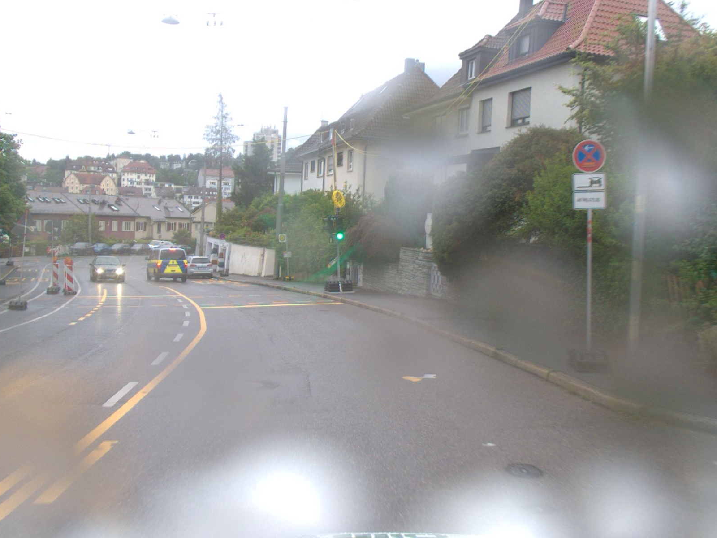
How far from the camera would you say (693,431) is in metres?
6.54

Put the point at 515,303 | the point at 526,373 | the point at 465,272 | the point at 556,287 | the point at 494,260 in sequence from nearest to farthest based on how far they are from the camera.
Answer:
1. the point at 526,373
2. the point at 556,287
3. the point at 515,303
4. the point at 494,260
5. the point at 465,272

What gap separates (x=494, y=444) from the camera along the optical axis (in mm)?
6160

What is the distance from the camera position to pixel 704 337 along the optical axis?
10.3 meters

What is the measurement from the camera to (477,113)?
3207 centimetres

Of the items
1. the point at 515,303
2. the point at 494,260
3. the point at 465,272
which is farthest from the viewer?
the point at 465,272

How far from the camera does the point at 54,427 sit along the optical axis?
21.7 feet

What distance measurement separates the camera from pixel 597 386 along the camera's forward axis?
321 inches

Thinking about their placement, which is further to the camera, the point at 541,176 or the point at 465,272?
the point at 465,272

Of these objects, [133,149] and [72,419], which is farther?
[133,149]

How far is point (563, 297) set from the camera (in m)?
15.4

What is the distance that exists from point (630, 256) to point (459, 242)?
708 centimetres

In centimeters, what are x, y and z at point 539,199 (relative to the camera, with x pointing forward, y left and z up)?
(1691, -422, 155)

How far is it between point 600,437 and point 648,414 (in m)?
1.03

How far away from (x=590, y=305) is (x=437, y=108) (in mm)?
23256

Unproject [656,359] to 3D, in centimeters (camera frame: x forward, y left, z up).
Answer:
(1060, -434, -125)

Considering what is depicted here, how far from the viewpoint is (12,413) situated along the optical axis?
7265 millimetres

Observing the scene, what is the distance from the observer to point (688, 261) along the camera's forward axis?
12.6 m

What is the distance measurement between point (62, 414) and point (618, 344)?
8.98m

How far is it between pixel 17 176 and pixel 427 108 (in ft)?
87.3

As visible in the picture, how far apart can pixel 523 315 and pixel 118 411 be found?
1192 centimetres

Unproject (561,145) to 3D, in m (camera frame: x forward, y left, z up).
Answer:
(18.66, -5.23, 3.02)
